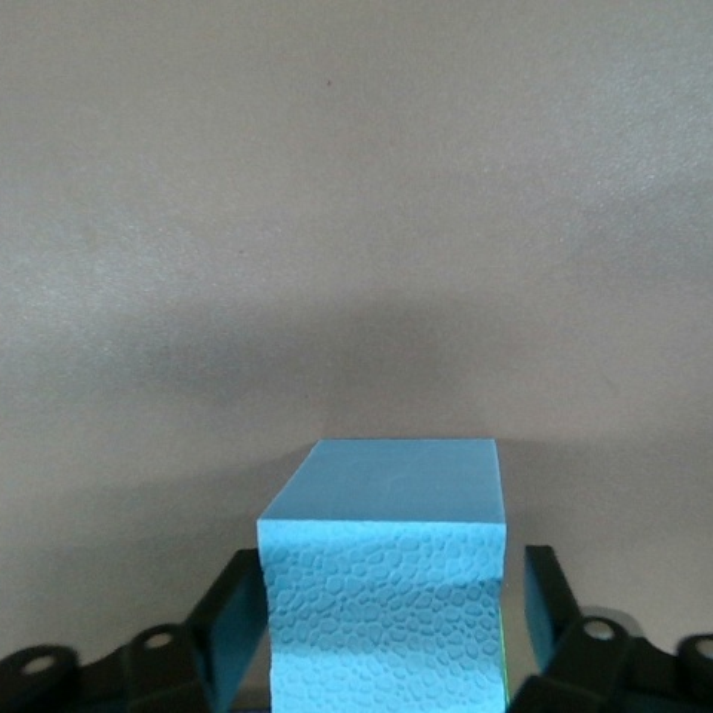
On the wrist camera, does the arm need to shift up or down to be pointed dead at the blue block? -> up
the depth at the blue block? Use mm. -> 132
